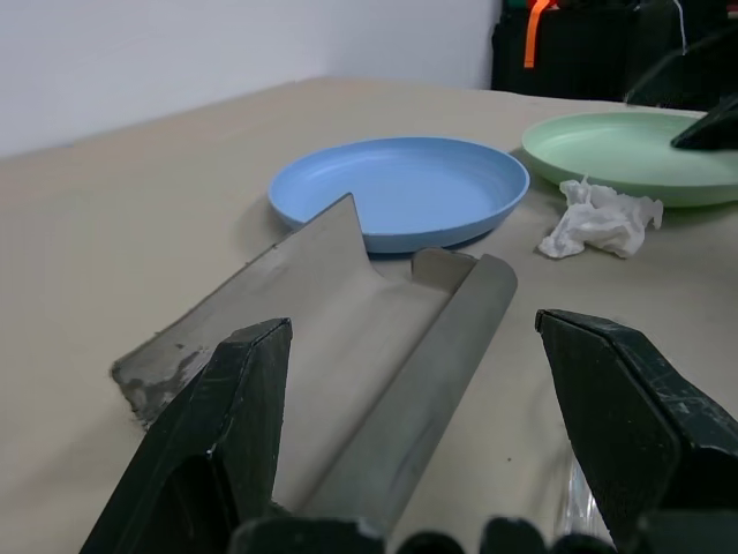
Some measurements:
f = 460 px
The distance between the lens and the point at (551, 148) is 43.4 centimeters.
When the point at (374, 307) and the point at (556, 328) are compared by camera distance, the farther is the point at (374, 307).
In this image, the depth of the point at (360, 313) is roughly 24.5 centimeters.
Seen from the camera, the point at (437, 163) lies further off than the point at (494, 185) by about 5.8 centimeters.
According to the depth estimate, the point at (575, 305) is 24.6 centimeters from the camera.
